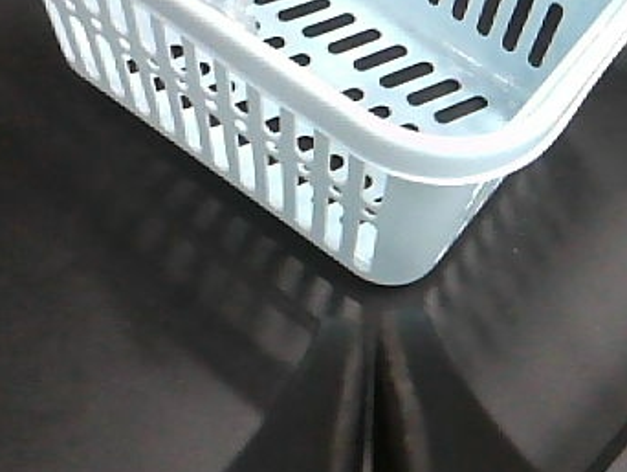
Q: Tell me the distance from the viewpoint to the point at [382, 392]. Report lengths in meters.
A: Approximately 0.102 m.
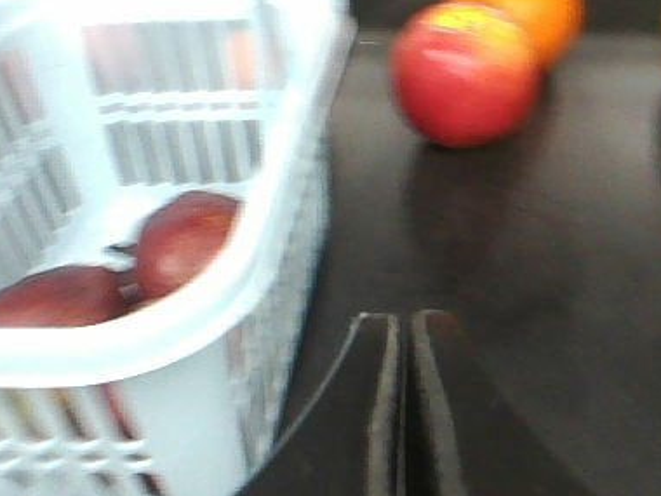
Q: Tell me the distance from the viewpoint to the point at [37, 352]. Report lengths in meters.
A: Approximately 0.278 m.
